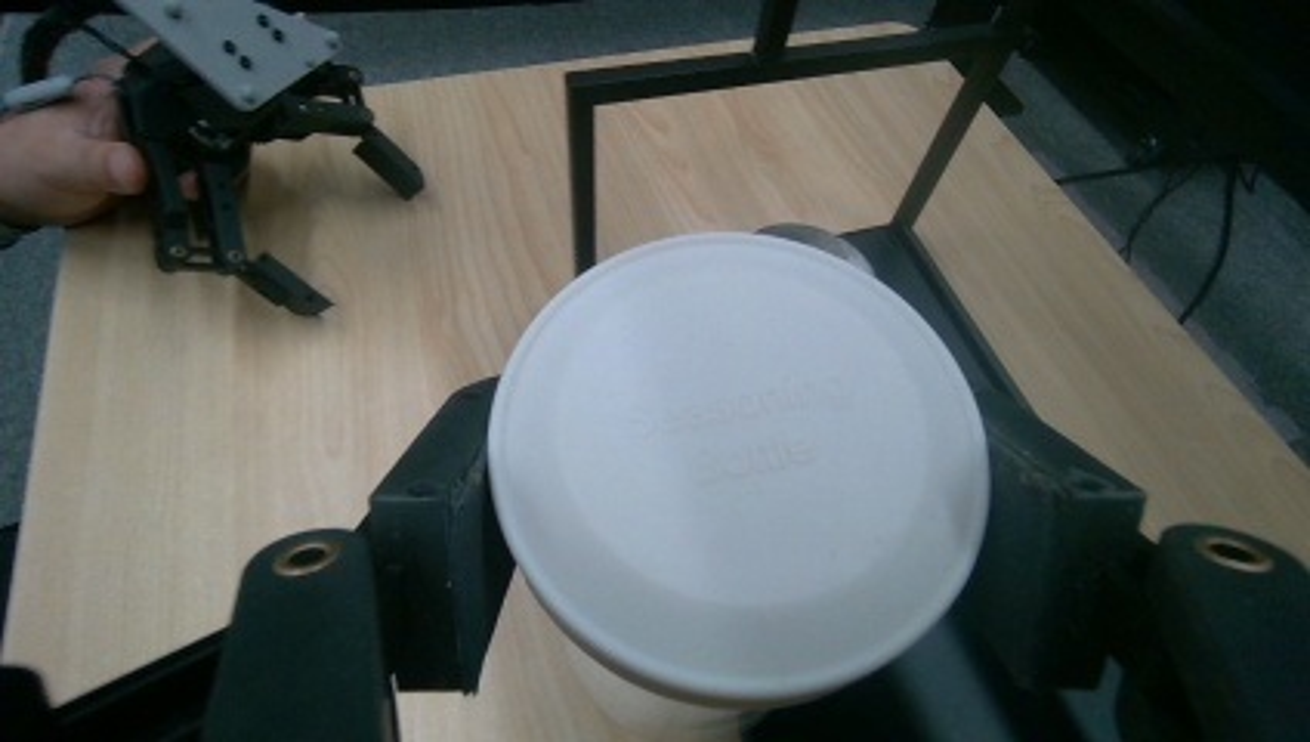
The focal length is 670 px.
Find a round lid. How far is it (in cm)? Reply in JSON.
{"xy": [739, 449], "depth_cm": 8.1}
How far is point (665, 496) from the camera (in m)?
0.079
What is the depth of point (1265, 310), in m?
1.378
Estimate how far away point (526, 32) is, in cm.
156.4
